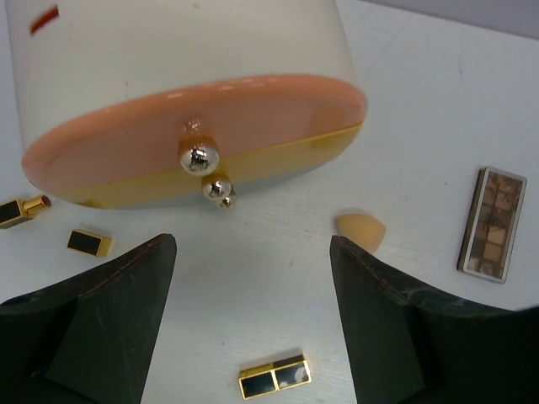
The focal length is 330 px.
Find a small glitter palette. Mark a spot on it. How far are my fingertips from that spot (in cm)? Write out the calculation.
Where the fingertips would meet: at (251, 242), depth ~ 14.9 cm
Small glitter palette: at (497, 205), depth ~ 38.7 cm
Forward = object depth - fingertip depth = 38.7 - 14.9 = 23.8 cm
Right of the fingertips ~ 28.2 cm
Down from the fingertips ~ -1.6 cm
Straight-line distance = sqrt(forward**2 + right**2 + down**2) = sqrt(23.8**2 + 28.2**2 + (-1.6)**2) = 36.9 cm
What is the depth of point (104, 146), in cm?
16.3
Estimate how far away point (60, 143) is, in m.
0.152
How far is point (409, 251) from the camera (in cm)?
38.6
